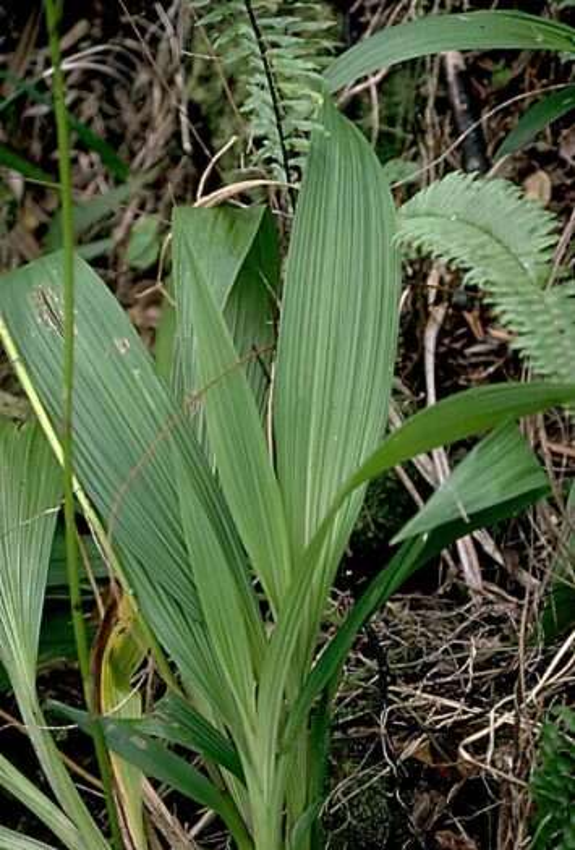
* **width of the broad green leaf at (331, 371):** 6.3 cm
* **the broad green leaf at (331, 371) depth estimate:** 104.2 cm
